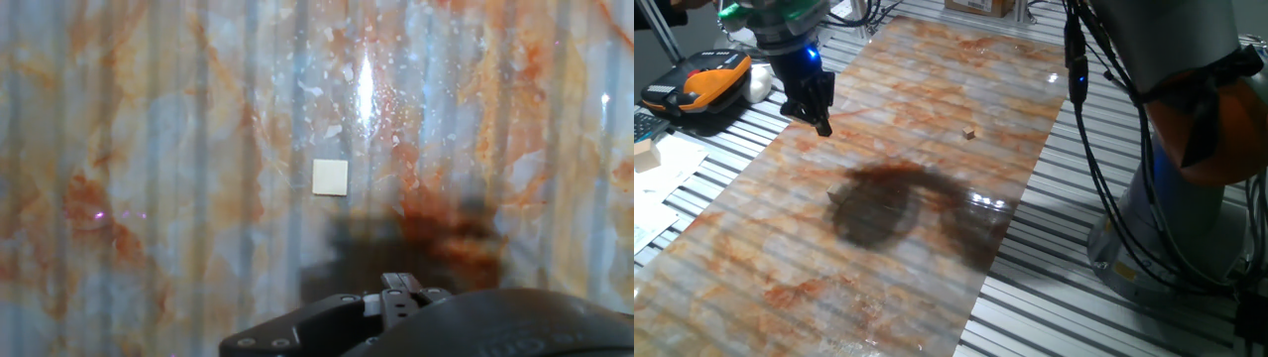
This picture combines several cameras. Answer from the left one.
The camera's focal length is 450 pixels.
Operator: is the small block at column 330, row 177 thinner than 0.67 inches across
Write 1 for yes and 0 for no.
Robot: 0
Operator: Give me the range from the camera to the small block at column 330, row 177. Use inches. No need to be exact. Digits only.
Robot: 15
